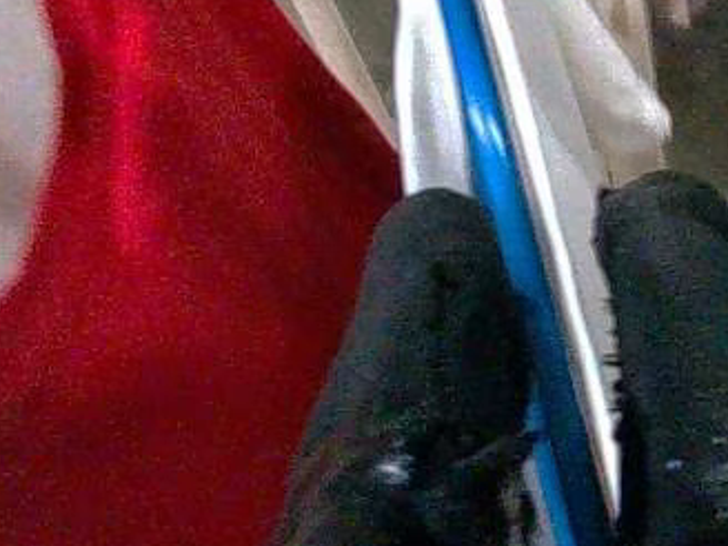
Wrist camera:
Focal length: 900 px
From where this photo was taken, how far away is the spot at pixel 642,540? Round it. Roughly 6 centimetres
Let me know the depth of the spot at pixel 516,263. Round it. Roughly 9 centimetres
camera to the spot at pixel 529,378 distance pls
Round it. Roughly 8 centimetres
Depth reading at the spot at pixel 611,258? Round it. Roughly 8 centimetres
